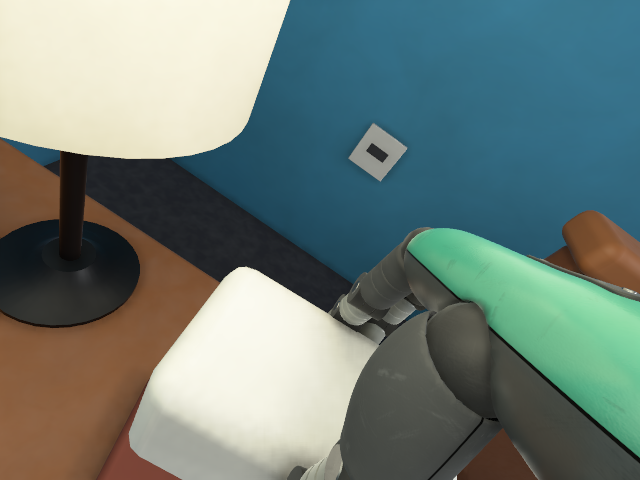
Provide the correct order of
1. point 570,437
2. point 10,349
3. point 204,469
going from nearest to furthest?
point 570,437 → point 204,469 → point 10,349

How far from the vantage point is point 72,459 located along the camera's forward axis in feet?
1.201

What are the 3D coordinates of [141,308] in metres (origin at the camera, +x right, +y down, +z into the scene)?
(-0.265, 0.102, 0.502)

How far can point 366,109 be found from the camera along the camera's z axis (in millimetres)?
1236

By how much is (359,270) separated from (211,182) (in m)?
0.842

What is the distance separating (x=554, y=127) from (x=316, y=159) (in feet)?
2.736

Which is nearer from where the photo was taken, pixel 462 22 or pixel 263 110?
pixel 462 22

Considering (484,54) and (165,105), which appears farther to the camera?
(484,54)

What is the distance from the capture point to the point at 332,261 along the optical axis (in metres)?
1.690

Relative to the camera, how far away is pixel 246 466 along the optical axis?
0.532ft

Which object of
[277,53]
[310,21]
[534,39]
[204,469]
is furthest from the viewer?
[277,53]

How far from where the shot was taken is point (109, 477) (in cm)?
35.3

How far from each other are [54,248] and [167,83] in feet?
1.269

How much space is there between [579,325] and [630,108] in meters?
1.343

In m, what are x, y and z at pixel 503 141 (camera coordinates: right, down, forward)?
(0.628, -0.337, 1.157)

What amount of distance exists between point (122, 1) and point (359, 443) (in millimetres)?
208

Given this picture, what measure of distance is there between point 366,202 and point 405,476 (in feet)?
4.547

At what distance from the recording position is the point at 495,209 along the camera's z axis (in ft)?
4.251

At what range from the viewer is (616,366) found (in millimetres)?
59

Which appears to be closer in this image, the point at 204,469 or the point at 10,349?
the point at 204,469

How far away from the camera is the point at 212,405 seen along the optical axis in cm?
15.5

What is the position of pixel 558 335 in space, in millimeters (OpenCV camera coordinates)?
(49, 20, 69)

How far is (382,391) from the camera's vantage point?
95 millimetres
